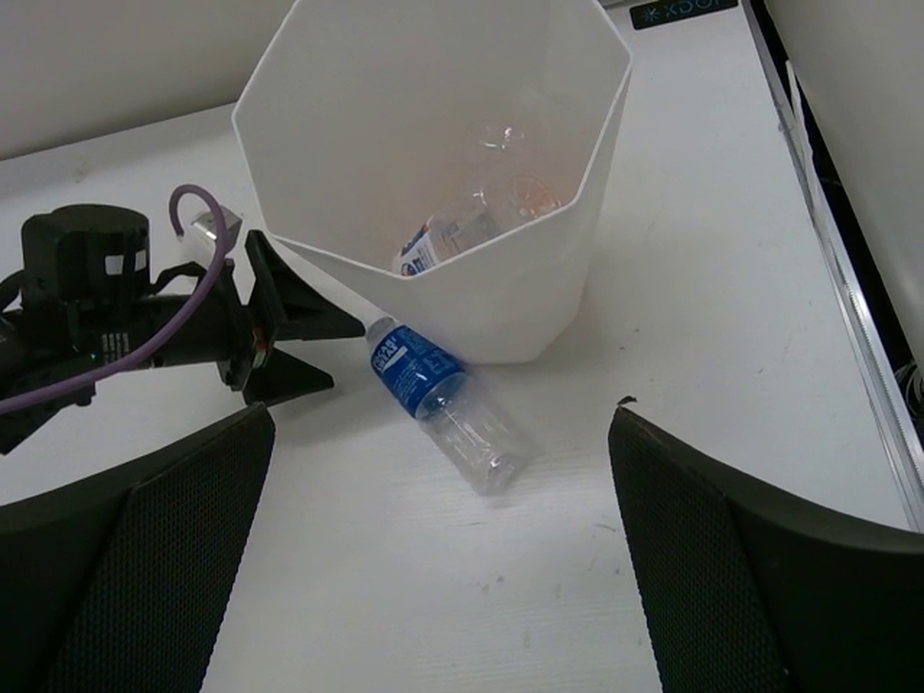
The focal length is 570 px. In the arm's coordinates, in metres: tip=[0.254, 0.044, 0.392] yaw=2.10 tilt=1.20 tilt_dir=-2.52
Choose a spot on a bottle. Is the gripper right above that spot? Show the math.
Bottle: at (454, 410)
Spot straight below the gripper: (551, 500)
Gap right in the image ~ -0.090 m
Gap up in the image ~ 0.085 m
Image right, in the arm's axes = (cos(yaw), sin(yaw)) = (cos(2.10), sin(2.10)) = (-0.505, 0.863)
Image up, in the arm's axes = (-sin(yaw), cos(yaw)) = (-0.863, -0.505)
Move = gap right * image right + gap up * image up = -0.090 * (-0.505, 0.863) + 0.085 * (-0.863, -0.505) = (-0.028, -0.121) m
Target = tip + move = (0.254, 0.044) + (-0.028, -0.121) = (0.226, -0.077) m
Distance to move = sqrt((-0.028)**2 + (-0.121)**2) = 0.124 m
Lined up (within 0.02 m)? 0.124 >= 0.02, so no
